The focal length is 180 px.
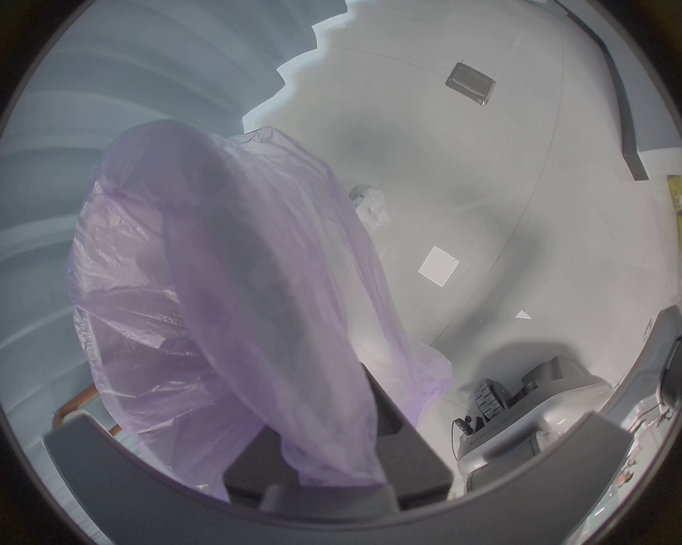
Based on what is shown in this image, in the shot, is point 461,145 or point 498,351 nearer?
point 461,145

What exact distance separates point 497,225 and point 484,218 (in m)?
0.038

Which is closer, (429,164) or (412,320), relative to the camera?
(429,164)

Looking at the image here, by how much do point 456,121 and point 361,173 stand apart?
28.4cm

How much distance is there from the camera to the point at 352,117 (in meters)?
0.385

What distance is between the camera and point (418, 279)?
0.439 meters

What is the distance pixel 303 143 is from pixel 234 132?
0.204m

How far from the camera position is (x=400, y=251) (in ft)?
1.431

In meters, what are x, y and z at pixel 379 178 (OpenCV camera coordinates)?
(0.096, -0.229, 0.409)

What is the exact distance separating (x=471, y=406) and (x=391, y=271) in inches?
22.60

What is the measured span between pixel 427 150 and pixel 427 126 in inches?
2.56

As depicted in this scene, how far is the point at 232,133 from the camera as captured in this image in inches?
14.97

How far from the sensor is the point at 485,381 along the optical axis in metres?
0.406

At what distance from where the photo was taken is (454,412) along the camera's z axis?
0.483 meters

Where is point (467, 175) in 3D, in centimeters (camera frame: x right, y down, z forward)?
(30.3, -23.2, 34.9)

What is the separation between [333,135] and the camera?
40.9 centimetres

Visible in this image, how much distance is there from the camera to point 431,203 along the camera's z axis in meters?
0.391

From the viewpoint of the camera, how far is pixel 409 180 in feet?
1.287

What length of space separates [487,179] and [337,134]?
39.0 centimetres

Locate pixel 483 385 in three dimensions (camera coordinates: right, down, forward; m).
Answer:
(0.419, 0.326, 0.393)

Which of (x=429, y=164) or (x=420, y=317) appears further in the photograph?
(x=420, y=317)
